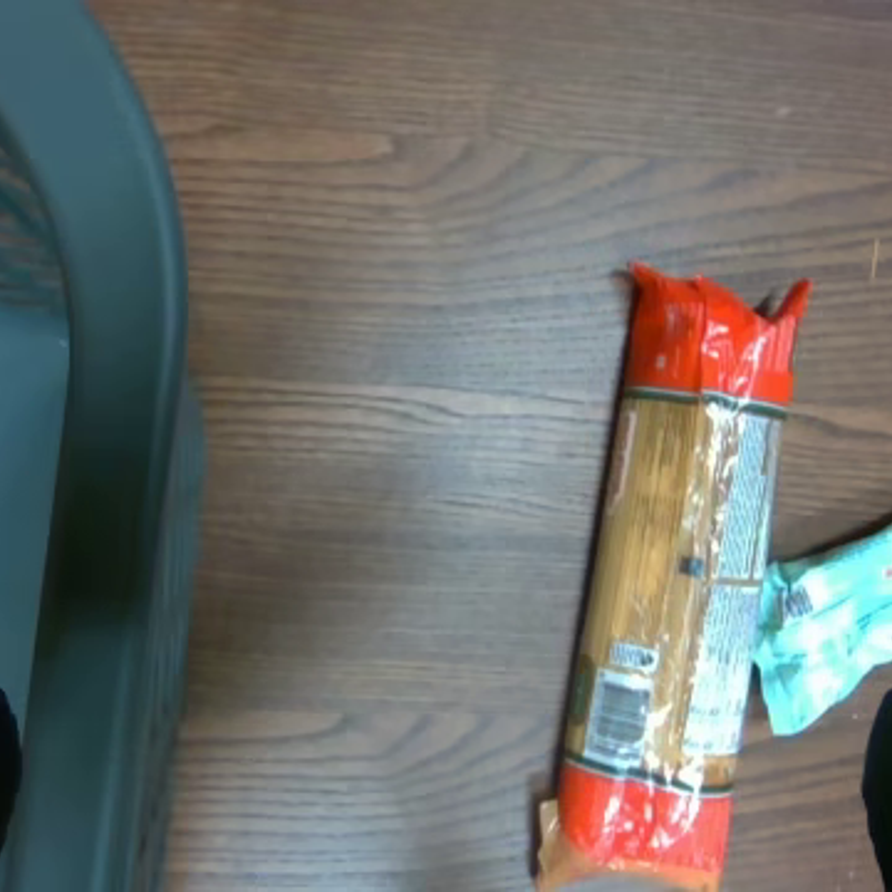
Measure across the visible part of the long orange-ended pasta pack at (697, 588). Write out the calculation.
Actual span ≈ 7.5 cm
Edges: (596, 574), (760, 598)
Apparent span = √((760 - 596)² + (598 - 574)²) = 166 px
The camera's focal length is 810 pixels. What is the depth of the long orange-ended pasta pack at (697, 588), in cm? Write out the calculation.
Distance = focal length · actual span / apparent span = 810 · 7.5 / 166 = 36.6 cm
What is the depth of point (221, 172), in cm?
38.8
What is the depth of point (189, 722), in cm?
39.2
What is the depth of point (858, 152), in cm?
41.4
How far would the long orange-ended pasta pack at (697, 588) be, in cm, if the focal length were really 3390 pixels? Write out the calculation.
Distance = focal length · actual span / apparent span = 3390 · 7.5 / 166 = 153.2 cm
